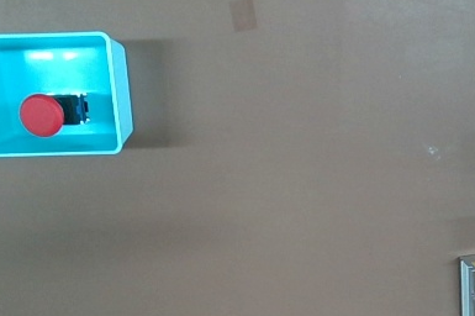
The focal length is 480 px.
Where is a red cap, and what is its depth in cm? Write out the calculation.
Position in the image: (41, 111)
Edge pixels: (20, 115), (63, 115)
Span in the image = 63 − 20 = 43 px
Real span ≈ 3.6 cm
Depth = focal length × real span ÷ span in the image = 480 × 3.6 ÷ 43 = 40.2 cm
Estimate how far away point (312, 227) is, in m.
0.55
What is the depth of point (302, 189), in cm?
53.1
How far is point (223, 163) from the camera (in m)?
0.52
